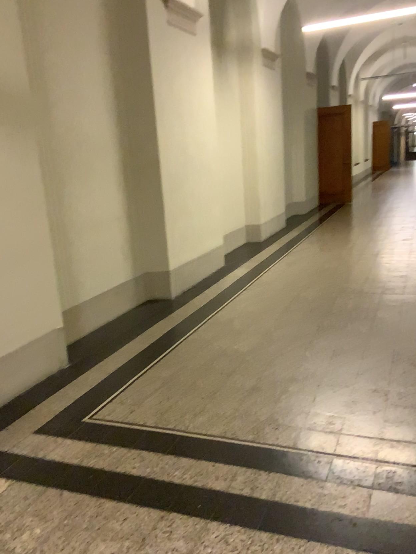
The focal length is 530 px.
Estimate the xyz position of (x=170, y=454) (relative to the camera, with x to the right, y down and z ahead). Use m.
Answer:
(-0.19, 0.90, 2.71)

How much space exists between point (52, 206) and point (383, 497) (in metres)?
3.19

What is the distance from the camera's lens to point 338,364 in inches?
146

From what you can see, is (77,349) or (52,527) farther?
(77,349)

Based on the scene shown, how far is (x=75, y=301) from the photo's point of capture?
459cm

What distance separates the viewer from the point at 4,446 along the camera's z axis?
2.87m

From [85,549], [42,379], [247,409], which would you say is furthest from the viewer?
[42,379]

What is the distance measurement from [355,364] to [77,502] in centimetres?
210

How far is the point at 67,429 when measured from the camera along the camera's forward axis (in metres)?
3.02

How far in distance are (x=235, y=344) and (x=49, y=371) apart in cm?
142

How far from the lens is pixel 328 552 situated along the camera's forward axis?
198 centimetres

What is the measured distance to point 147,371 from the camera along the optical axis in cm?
377

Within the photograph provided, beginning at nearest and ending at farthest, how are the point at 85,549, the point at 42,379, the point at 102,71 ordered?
the point at 85,549 < the point at 42,379 < the point at 102,71

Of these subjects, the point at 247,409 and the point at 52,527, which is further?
the point at 247,409

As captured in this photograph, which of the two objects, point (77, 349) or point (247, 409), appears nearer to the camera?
point (247, 409)

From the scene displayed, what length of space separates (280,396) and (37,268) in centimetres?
187

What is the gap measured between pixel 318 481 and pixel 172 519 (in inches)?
26.5

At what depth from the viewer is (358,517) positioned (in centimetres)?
215

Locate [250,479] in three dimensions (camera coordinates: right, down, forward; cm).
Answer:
(20, 93, 245)

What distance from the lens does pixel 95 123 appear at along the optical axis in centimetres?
480

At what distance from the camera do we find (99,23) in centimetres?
480

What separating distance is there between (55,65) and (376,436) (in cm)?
358

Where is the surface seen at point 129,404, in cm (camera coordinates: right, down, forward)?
(-48, 79, 328)
